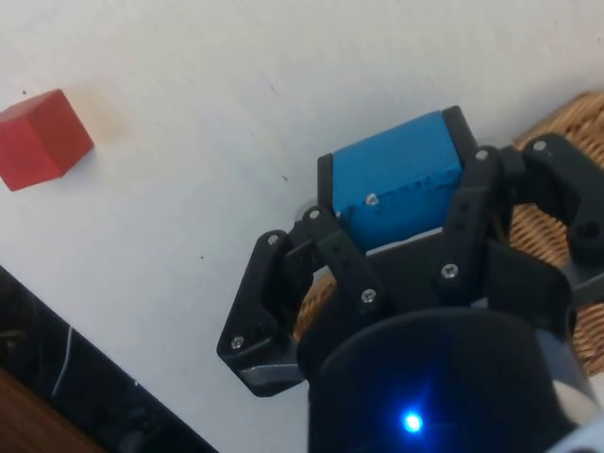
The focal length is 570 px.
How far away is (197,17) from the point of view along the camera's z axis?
1.235 ft

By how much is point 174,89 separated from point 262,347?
11.66 inches

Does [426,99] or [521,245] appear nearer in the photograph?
[426,99]

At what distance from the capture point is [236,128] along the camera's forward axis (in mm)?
417

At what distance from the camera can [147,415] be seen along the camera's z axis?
1.764 m

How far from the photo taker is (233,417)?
2.013 feet

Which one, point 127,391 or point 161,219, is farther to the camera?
point 127,391

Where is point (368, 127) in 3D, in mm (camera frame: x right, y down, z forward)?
(45, -76, 400)

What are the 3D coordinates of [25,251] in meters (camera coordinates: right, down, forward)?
(-0.252, 0.013, 0.523)

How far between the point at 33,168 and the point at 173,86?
11.3cm

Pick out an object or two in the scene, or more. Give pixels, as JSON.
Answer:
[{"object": "block", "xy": [396, 176]}]

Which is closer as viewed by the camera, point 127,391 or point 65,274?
point 65,274

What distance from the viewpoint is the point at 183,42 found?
387 millimetres

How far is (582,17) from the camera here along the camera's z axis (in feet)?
1.114

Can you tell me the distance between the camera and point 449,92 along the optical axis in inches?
14.84

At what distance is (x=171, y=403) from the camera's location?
61.8 cm

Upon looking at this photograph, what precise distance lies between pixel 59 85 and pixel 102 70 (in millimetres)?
38

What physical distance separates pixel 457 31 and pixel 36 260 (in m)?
0.407
